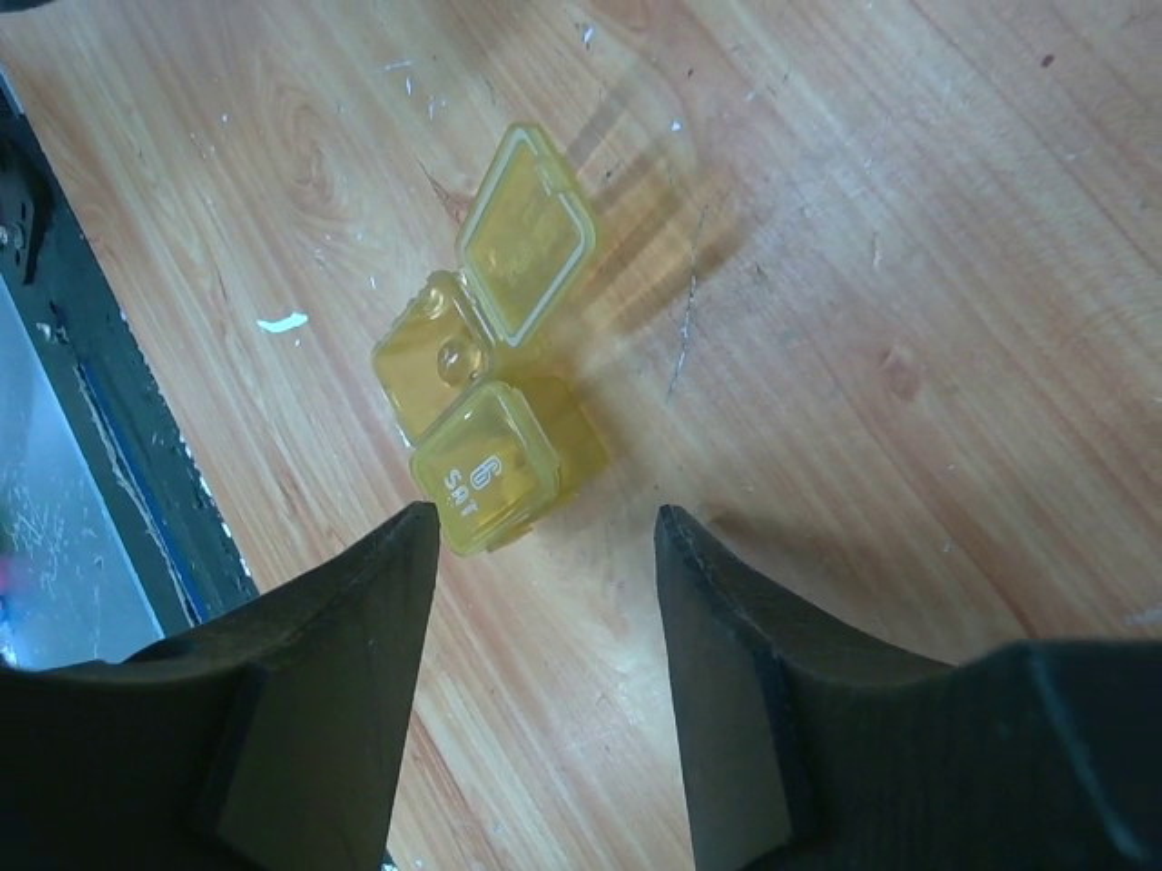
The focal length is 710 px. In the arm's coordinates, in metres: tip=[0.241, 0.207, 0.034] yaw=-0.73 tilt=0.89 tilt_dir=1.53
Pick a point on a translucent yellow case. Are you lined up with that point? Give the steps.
Translucent yellow case: at (498, 461)
Going straight down, the gripper lands at: (582, 508)
Error right in the image ~ -0.011 m
Error up in the image ~ 0.011 m
Image right, in the arm's axes = (cos(yaw), sin(yaw)) = (cos(-0.73), sin(-0.73)) = (0.745, -0.667)
Image up, in the arm's axes = (-sin(yaw), cos(yaw)) = (0.667, 0.745)
Move = error right * image right + error up * image up = -0.011 * (0.745, -0.667) + 0.011 * (0.667, 0.745) = (-0.001, 0.016) m
New position = tip + move = (0.241, 0.207) + (-0.001, 0.016) = (0.240, 0.223) m
Distance to move = sqrt((-0.001)**2 + 0.016**2) = 0.016 m
Lined up (within 0.02 m)? 0.016 < 0.02, so yes
